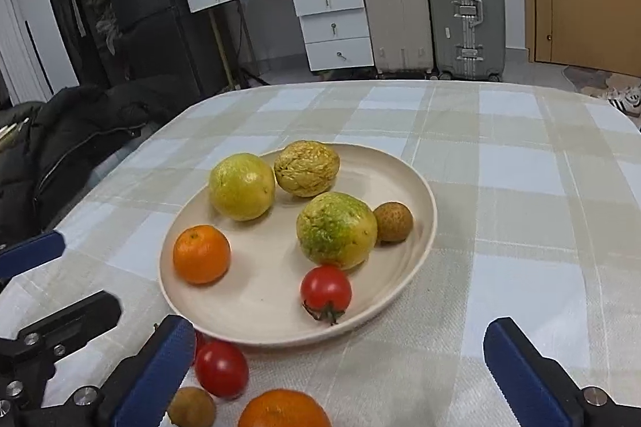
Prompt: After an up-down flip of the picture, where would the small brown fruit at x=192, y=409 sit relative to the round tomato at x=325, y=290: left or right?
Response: Left

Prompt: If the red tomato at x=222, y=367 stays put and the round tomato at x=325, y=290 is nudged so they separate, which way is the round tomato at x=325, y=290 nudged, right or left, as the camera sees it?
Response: Right

